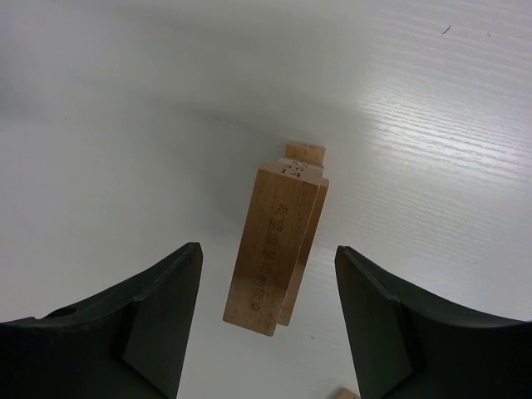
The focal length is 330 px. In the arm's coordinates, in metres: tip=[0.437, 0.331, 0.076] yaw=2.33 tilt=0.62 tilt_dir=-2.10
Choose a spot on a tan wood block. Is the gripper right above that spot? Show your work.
Tan wood block: pixel (287, 183)
Going straight down, the gripper lands at: (265, 251)
Error right in the picture: about 0.011 m
Error up in the picture: about 0.035 m
Picture right, in the arm's axes = (cos(yaw), sin(yaw)) = (cos(2.33), sin(2.33)) = (-0.688, 0.725)
Picture up, in the arm's axes = (-sin(yaw), cos(yaw)) = (-0.725, -0.688)
Move = error right * picture right + error up * picture up = 0.011 * (-0.688, 0.725) + 0.035 * (-0.725, -0.688) = (-0.033, -0.016) m
Goal = tip + move = (0.437, 0.331) + (-0.033, -0.016) = (0.404, 0.315) m
Length of the move = sqrt((-0.033)^2 + (-0.016)^2) = 0.037 m
Lined up (within 0.02 m)? 0.037 >= 0.02, so no
